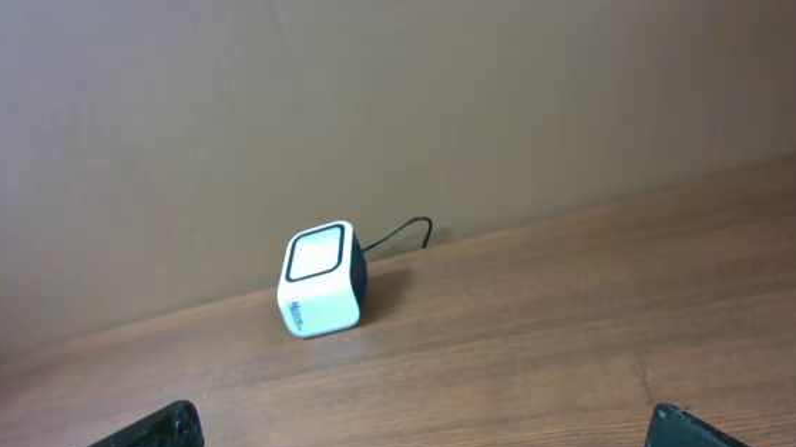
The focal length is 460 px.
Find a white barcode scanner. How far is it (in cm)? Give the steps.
Location: (325, 272)
Endpoints: (276, 291), (366, 269)
Size in the image = sqrt((366 - 276)^2 + (291 - 269)^2) = 93 px
True size: about 10.5 cm
Depth = focal length * true size / size in the image = 460 * 10.5 / 93 = 51.9 cm
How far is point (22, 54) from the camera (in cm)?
58.7
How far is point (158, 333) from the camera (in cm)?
68.3
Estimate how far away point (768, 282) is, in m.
0.37
